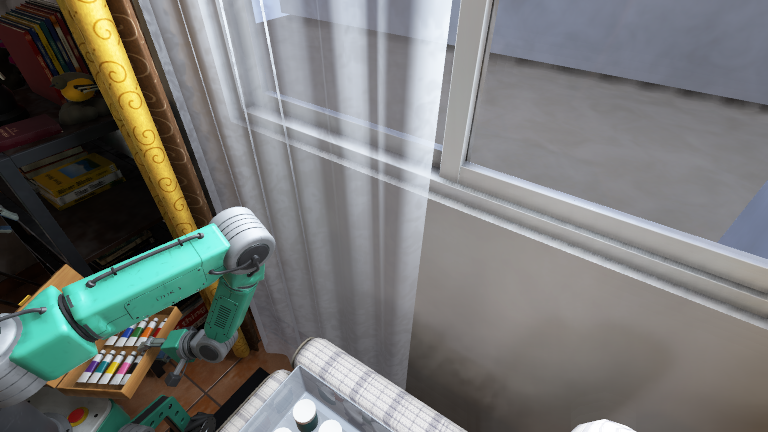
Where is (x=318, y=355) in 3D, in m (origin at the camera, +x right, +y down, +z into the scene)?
(-0.158, 0.336, 0.907)

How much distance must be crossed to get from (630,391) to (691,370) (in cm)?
12.9

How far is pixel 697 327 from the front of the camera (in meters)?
0.56

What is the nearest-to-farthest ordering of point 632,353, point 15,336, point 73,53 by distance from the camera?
point 15,336
point 632,353
point 73,53

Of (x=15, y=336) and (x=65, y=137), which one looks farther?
(x=65, y=137)

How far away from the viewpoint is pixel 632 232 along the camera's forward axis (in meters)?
0.57

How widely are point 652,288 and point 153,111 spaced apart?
39.83 inches

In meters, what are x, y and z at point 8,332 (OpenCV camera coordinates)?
(-0.511, 0.159, 0.513)

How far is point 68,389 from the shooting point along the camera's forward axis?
0.89 metres

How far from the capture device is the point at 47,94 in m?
1.05

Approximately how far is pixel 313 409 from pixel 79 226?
92.8 cm

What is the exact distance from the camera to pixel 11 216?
3.373ft

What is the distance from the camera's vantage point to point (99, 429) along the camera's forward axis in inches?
36.46

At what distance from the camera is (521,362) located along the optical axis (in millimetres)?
839

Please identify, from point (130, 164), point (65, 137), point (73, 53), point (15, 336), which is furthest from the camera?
point (130, 164)

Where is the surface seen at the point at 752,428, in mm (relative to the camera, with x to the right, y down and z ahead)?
(590, 340, 604)

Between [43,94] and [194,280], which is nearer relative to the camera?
[194,280]

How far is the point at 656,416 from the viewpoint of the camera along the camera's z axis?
70.3 cm

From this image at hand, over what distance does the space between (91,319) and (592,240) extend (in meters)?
0.77

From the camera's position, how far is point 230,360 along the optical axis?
4.858 ft

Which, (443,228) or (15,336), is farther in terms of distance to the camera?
(443,228)

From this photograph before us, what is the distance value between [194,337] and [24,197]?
508 millimetres

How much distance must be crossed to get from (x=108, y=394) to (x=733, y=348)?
4.000 feet
